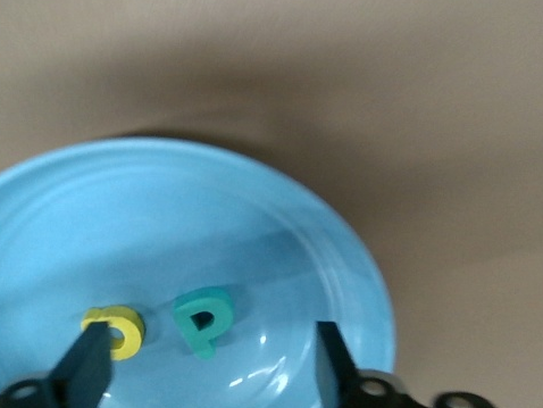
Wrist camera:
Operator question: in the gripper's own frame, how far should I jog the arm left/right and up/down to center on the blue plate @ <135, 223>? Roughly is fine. 3 centimeters left, 4 centimeters up
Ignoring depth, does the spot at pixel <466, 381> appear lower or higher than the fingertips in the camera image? lower
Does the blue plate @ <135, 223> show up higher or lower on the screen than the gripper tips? higher
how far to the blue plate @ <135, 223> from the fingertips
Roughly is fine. 6 centimeters
